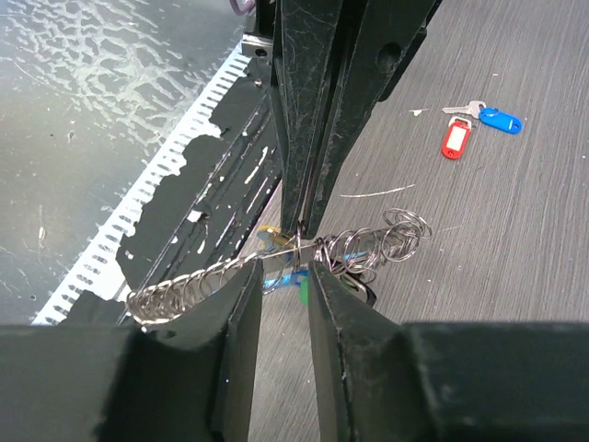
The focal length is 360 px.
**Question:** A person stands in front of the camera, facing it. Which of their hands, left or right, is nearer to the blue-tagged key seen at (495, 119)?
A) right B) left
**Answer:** B)

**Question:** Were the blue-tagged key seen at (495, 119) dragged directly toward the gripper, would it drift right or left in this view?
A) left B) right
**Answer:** A)

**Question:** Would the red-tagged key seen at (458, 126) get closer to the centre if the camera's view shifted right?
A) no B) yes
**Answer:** B)

